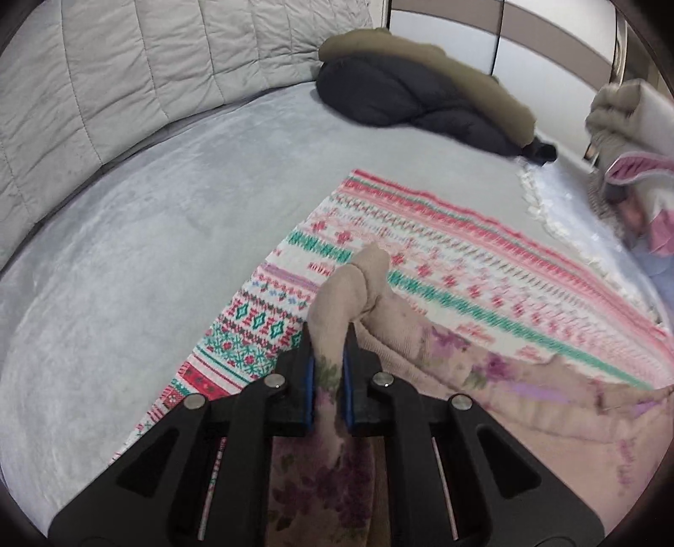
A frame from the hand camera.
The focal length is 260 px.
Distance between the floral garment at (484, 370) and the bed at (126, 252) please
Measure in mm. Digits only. 339
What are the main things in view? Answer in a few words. bed, patterned cloth, floral fabric, folded textiles, gripper
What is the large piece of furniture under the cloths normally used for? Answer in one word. sleeping
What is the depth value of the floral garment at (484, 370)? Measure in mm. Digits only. 140
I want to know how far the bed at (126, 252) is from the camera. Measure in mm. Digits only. 215
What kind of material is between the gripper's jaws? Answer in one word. fabric
